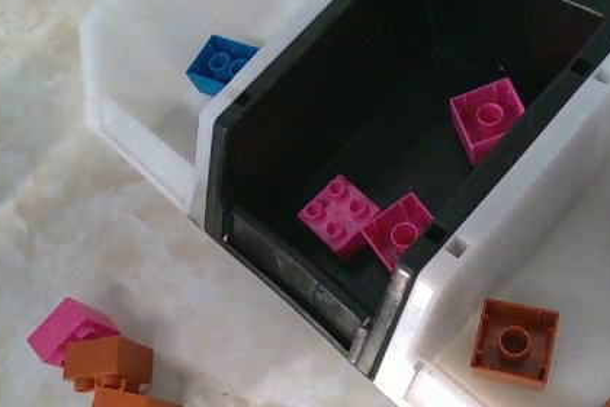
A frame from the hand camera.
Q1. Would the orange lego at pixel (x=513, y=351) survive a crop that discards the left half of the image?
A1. Yes

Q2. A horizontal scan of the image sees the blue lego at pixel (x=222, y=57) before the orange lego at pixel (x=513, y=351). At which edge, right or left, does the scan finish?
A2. Right

